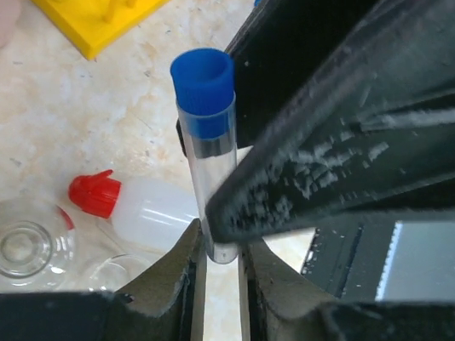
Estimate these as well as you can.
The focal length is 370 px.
Where would the white squeeze bottle be in the camera's coordinate system (x forward, y right, z up)? Give x, y, z in cm.
[31.1, -6.1, -2.2]
Express the location of the small tube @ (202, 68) relative to the camera as a 3D vector in cm, with the axes being x forward, y right, z up.
[7.3, -0.4, 2.3]
